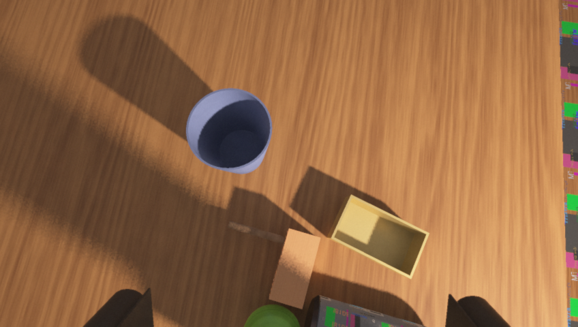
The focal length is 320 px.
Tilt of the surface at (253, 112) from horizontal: 82 deg
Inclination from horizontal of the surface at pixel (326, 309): 48 deg
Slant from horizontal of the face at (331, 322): 26 deg
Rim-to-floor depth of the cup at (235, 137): 3.2 inches
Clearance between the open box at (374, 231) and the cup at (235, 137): 3.8 inches
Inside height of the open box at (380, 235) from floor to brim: 1.1 inches
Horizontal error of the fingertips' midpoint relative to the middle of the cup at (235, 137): 4.9 inches
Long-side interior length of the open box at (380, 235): 3.2 inches
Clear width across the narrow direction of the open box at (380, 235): 1.7 inches
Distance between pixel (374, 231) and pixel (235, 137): 7.3 inches
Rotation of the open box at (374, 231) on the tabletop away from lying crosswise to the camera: 27 deg
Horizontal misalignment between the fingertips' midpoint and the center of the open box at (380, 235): 3.7 inches
